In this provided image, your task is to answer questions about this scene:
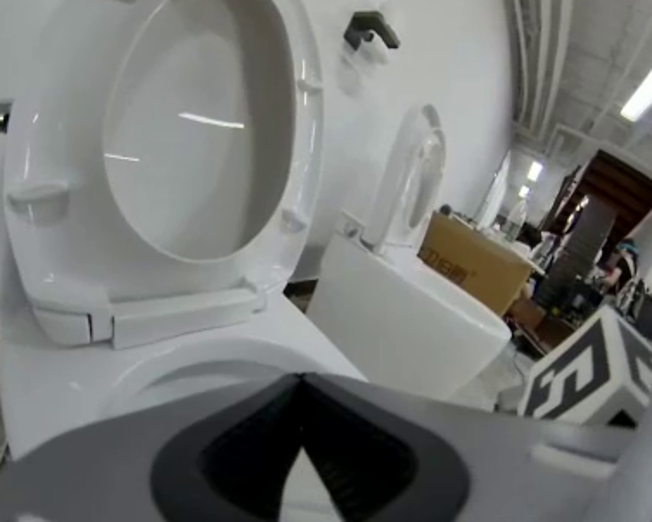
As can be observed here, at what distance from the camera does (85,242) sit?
0.165 metres

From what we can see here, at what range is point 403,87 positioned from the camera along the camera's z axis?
995 millimetres

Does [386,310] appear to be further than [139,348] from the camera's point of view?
Yes

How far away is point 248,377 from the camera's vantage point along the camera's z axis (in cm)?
35.5

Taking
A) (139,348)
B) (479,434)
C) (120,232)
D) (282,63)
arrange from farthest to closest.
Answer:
(282,63)
(139,348)
(120,232)
(479,434)

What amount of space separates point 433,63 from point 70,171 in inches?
58.23

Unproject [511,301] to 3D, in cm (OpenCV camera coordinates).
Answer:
(92.3, 20.5, 118.2)

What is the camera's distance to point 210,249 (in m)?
0.304

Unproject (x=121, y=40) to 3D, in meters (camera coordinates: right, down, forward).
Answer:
(-0.155, -0.176, 0.128)

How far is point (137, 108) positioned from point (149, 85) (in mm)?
28

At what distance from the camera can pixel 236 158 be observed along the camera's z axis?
309 millimetres

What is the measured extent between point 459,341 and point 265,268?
24.12 inches

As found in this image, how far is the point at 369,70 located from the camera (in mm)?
801

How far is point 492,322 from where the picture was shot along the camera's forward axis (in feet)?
2.524

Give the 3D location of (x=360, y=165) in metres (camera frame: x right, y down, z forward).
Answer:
(0.150, -0.401, 1.058)

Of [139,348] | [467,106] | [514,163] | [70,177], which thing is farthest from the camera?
[514,163]

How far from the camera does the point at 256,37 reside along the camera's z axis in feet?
0.824

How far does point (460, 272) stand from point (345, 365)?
115.9 cm

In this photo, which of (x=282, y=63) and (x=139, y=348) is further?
(x=282, y=63)

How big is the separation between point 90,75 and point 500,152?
4433 millimetres

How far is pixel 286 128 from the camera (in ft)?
0.997

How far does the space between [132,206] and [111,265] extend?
73 mm
